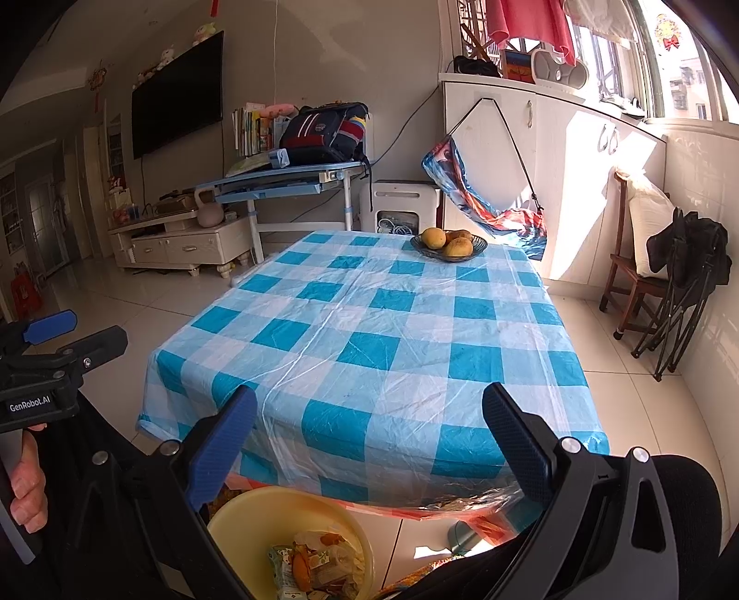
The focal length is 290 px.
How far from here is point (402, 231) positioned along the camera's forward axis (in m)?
1.30

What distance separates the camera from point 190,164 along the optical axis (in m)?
1.61

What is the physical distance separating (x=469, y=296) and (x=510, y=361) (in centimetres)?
14.4

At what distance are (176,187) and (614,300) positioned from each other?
117.54 inches

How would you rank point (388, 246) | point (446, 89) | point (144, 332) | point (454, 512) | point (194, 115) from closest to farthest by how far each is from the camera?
1. point (454, 512)
2. point (388, 246)
3. point (446, 89)
4. point (144, 332)
5. point (194, 115)

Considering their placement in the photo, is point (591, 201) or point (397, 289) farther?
point (591, 201)

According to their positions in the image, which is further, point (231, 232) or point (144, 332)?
point (231, 232)

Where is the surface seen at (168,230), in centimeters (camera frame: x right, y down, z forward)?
(-137.3, -54.0, 153.2)

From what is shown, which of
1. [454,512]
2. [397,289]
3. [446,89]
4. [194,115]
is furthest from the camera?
[194,115]

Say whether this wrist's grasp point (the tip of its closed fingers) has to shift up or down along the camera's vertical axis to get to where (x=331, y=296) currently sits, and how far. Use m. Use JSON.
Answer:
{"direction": "up", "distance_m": 0.055}

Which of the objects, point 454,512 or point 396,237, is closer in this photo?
point 454,512

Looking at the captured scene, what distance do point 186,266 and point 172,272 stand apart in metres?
0.29

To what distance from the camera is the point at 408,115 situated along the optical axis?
3.879 ft

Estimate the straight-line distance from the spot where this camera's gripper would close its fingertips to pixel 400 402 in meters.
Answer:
0.11

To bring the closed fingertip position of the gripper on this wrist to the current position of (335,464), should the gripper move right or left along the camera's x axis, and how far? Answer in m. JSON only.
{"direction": "left", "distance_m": 0.032}

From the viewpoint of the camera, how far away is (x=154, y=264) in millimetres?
1677

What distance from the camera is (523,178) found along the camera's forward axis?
39.06 inches

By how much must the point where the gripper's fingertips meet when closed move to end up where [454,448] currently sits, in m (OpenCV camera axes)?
(0.062, 0.068, 0.059)

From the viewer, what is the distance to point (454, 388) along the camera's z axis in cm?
23.9

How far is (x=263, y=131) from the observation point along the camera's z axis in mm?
1269

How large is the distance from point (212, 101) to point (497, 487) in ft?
7.16

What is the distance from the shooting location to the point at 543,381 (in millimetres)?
231

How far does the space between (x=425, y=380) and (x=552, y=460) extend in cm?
19.3

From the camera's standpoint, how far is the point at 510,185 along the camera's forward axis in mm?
1026

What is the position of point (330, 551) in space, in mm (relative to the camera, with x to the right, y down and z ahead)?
(-65, 406, 344)

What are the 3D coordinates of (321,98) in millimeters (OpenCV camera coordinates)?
(-264, -1158, 1230)

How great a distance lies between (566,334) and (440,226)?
3.453ft
